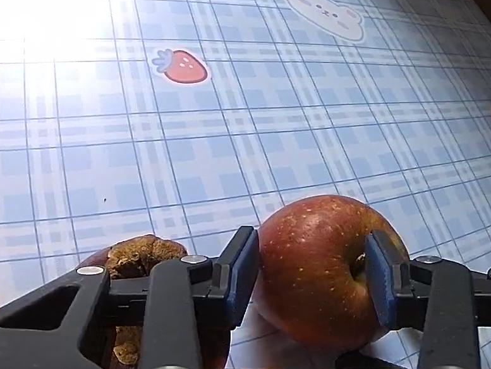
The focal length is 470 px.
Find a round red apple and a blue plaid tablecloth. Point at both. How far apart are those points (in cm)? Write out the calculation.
Round red apple: pixel (318, 268), depth ≈ 14.1 cm
Blue plaid tablecloth: pixel (254, 142), depth ≈ 24.0 cm
Offset across the image ≈ 4.7 cm
Depth offset = 24.0 - 14.1 = 9.9 cm
Distance = √(offset across the image² + depth offset²) = √(4.7² + 9.9²) = 11.0 cm
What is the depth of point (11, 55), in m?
0.20
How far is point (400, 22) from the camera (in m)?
0.38
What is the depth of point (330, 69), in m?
0.30
